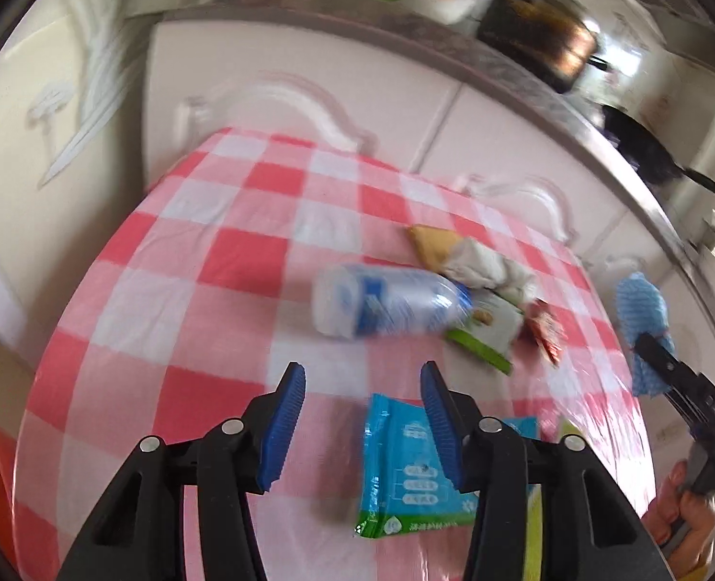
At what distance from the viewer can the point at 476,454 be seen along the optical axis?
0.207ft

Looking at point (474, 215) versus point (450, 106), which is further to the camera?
point (474, 215)

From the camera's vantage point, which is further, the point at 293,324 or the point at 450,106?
the point at 450,106

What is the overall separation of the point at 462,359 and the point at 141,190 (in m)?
0.638

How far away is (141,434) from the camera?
101 mm

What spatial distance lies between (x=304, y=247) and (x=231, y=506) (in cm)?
18.7

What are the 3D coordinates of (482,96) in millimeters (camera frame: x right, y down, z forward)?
(152, -241, 282)

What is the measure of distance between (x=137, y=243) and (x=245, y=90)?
0.240m

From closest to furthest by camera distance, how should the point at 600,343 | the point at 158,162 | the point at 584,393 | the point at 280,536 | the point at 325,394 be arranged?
1. the point at 280,536
2. the point at 325,394
3. the point at 584,393
4. the point at 600,343
5. the point at 158,162

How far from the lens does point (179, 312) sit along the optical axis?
14.9cm

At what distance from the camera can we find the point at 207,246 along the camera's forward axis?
18.5 centimetres

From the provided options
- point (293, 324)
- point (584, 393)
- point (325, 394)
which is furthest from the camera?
point (584, 393)

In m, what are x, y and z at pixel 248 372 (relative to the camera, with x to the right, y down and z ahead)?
(-0.057, 0.043, 0.143)

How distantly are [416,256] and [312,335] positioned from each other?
12.4 cm

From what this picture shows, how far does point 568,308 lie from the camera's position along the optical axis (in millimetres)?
297

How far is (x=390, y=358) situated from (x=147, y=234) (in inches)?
7.60

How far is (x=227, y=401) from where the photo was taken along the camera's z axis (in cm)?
12.9

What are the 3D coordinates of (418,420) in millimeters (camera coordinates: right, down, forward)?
(31, 67, 138)

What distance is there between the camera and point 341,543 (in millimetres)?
100

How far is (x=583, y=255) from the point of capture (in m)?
0.465

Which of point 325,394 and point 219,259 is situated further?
point 219,259

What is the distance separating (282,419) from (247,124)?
0.363m

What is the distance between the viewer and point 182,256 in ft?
0.565
